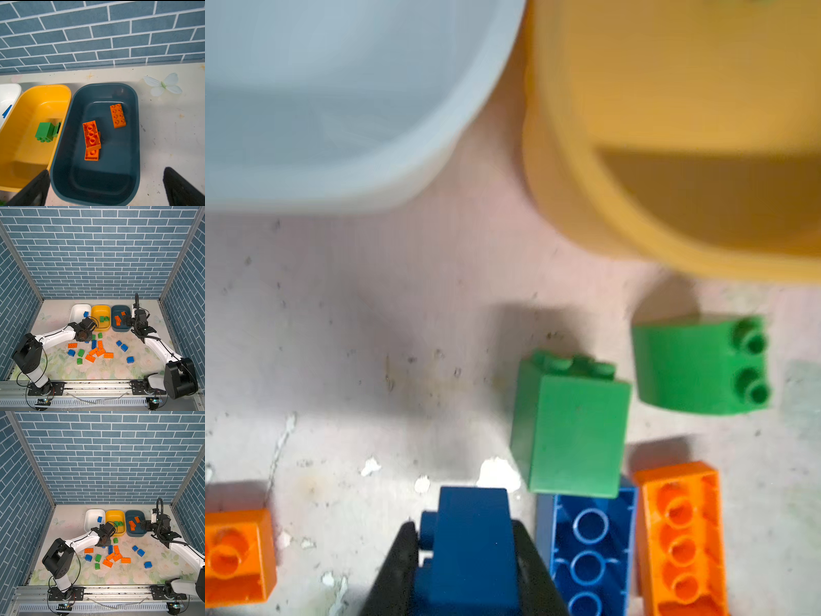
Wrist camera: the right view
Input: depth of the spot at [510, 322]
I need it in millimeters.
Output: It's 141 millimeters away.
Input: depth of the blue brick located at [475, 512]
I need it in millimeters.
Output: It's 86 millimeters away.
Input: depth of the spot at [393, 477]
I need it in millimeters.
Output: It's 134 millimeters away.
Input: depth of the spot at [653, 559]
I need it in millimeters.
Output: It's 149 millimeters away.
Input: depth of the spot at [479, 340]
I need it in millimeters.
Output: It's 139 millimeters away.
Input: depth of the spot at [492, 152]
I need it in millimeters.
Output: It's 136 millimeters away.
